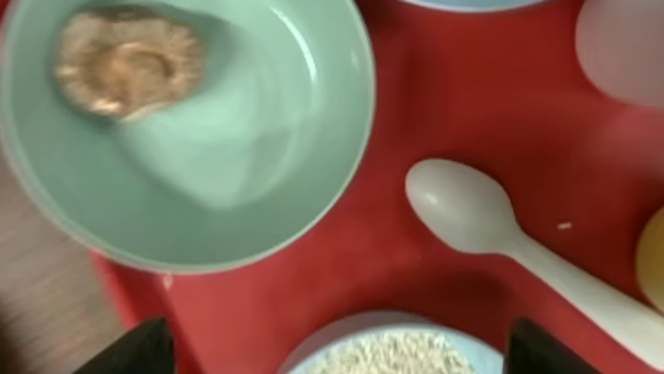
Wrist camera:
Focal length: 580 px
What's the depth of the surface at (204, 89) in this frame? In metres, please. Reply in plain English. I'd say 0.229 m.
Along the viewing direction, how far away is the surface at (46, 373)? In metres, please. Reply in plain English. It's about 0.243 m away.
Tell me which of the surface at (20, 197) and the surface at (597, 353) is more distant from the lens. Reply in plain English. The surface at (597, 353), I'd say.
